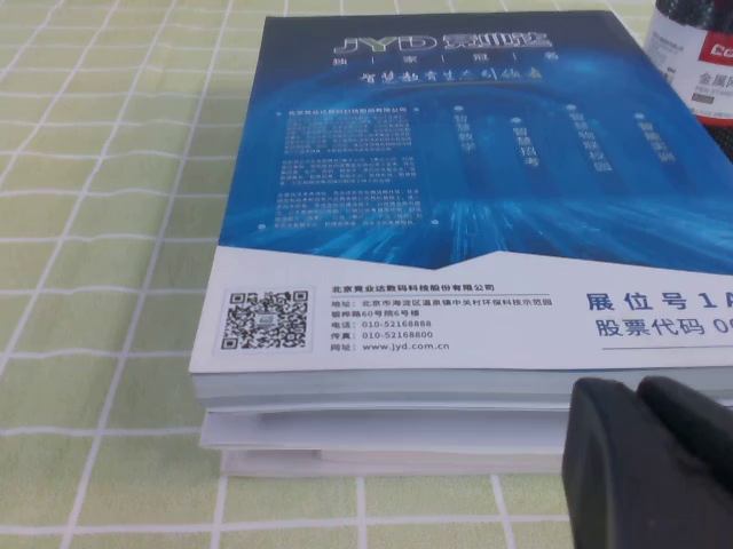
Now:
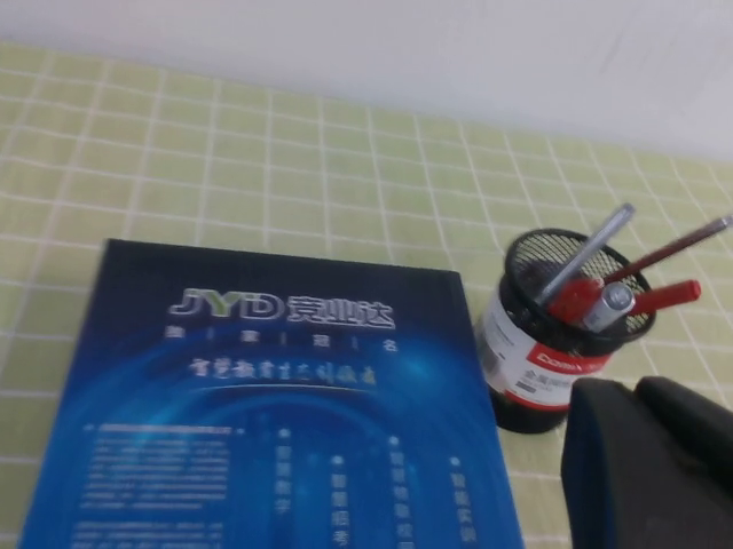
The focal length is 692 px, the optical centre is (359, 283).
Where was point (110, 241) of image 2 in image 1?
[269, 18]
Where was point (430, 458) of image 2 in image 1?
[611, 114]
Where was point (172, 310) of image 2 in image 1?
[335, 51]
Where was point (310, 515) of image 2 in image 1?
[497, 150]
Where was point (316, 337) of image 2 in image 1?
[476, 56]
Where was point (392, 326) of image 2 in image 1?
[549, 44]
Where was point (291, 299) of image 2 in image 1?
[445, 36]
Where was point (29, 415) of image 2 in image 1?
[218, 171]
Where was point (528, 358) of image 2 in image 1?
[701, 57]
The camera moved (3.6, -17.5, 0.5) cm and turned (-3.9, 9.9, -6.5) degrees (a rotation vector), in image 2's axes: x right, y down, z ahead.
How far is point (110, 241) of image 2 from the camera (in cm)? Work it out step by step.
In image 1: (269, 18)
Lens distortion: small
Without the rotation = (269, 18) rotated by (3.9, -9.9, 6.5) degrees = (175, -64)
Parallax in y = -64 - 241 = -305 px
Pixels from centre = -64 - 283 = -347 px
Depth = (focal length · move down - pixels from centre · move ahead) / parallax = (692 · (-17.5) - (-347) · 0.5) / (-305) = (-12110 - (-173.5)) / (-305) = -11936.5 / (-305) = 39.1 cm
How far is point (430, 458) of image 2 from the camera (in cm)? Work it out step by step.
In image 1: (611, 114)
Lens distortion: small
Without the rotation = (611, 114) rotated by (3.9, -9.9, 6.5) degrees = (505, 95)
Parallax in y = 95 - 458 = -363 px
Pixels from centre = 95 - 283 = -188 px
Depth = (focal length · move down - pixels from centre · move ahead) / parallax = (692 · (-17.5) - (-188) · 0.5) / (-363) = (-12110 - (-94)) / (-363) = -12016 / (-363) = 33.1 cm
